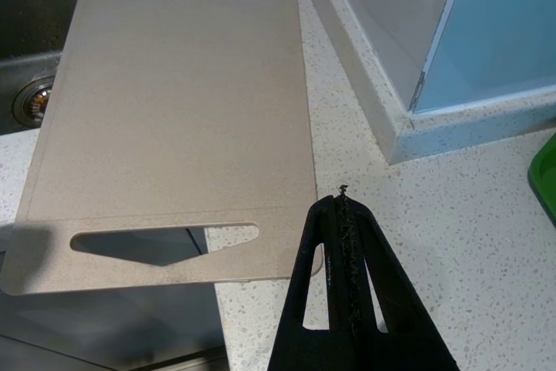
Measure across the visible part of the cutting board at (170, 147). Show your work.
True span ≈ 25.6 cm
Edge pixels: (36, 147), (310, 147)
Apparent span = 310 − 36 = 274 px
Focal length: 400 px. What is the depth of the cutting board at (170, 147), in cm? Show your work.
Distance = focal length × true span / apparent span = 400 × 25.6 / 274 = 37.4 cm
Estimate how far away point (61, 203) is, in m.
0.343
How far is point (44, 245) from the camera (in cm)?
32.5
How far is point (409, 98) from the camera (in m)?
0.320
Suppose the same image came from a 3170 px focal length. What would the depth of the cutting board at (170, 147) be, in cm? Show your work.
Distance = focal length × true span / apparent span = 3170 × 25.6 / 274 = 296.2 cm
